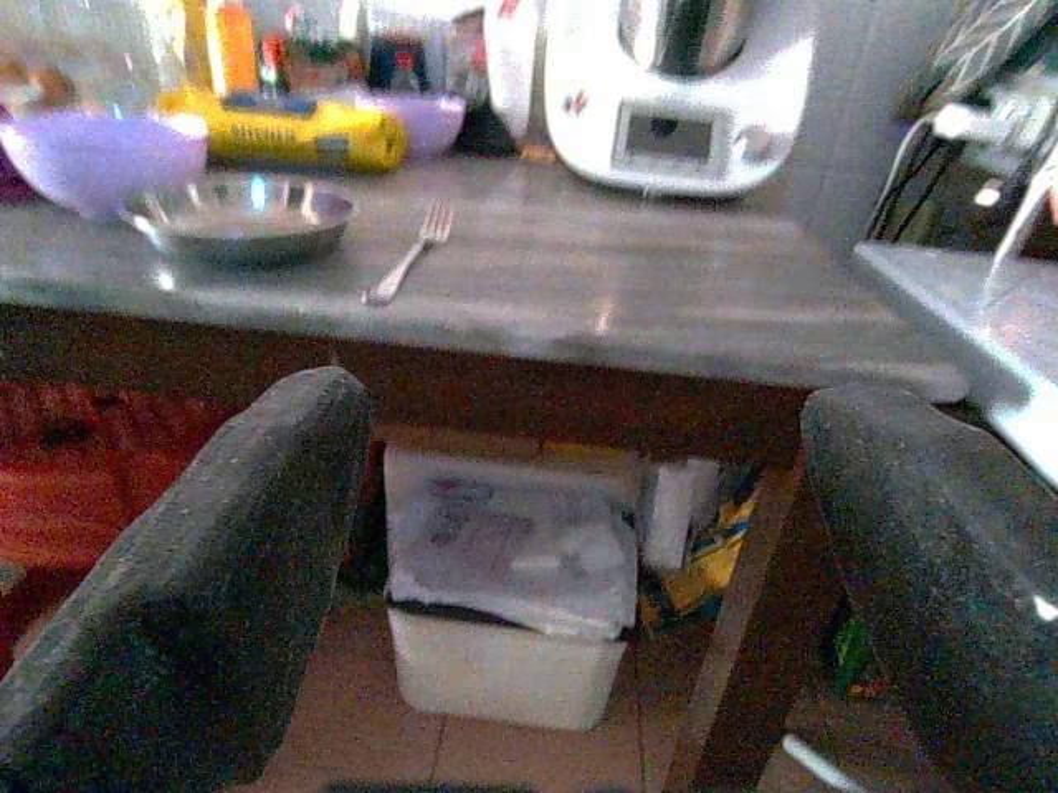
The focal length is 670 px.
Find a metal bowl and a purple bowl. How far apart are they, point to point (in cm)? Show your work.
Metal bowl: pixel (258, 218), depth ~ 52.0 cm
Purple bowl: pixel (86, 164), depth ~ 47.4 cm
Difference in the image plane ~ 10.7 cm
Depth difference = 52.0 - 47.4 = 4.6 cm
Distance = sqrt(difference in the image plane**2 + depth difference**2) = sqrt(10.7**2 + 4.6**2) = 11.6 cm
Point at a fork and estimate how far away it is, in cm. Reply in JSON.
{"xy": [435, 230], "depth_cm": 55.4}
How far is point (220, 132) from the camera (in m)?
0.673
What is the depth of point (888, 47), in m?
0.879
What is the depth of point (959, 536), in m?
0.066
